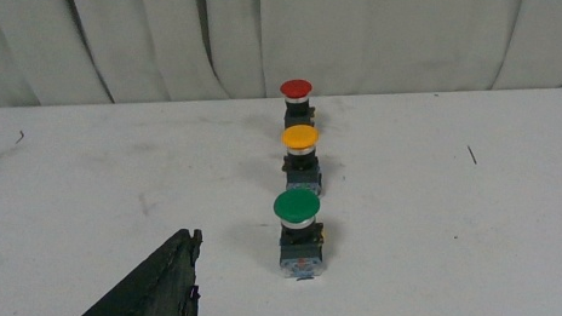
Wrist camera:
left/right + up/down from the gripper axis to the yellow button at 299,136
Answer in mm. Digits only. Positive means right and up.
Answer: (-43, -181)
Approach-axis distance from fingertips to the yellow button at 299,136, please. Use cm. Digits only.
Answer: 33
